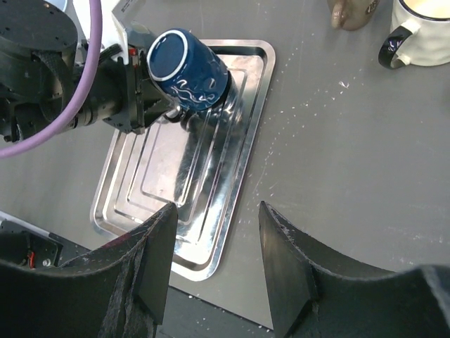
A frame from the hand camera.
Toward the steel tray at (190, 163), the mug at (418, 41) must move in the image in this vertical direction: down.
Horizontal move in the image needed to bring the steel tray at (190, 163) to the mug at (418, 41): right.
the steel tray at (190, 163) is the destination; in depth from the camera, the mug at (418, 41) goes farther
